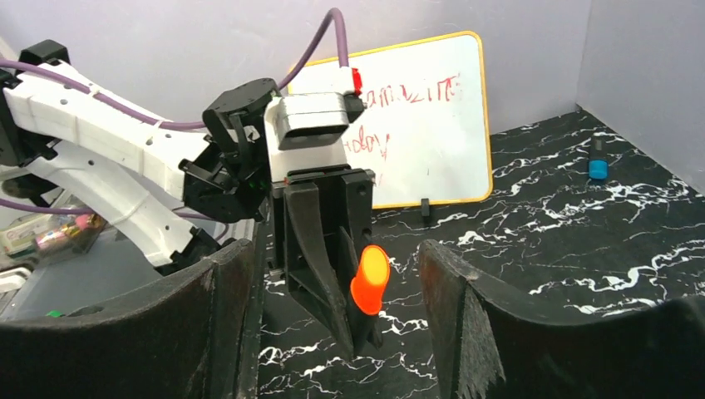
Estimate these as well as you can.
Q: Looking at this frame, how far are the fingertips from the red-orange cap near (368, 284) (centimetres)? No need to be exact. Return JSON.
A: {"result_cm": 5}
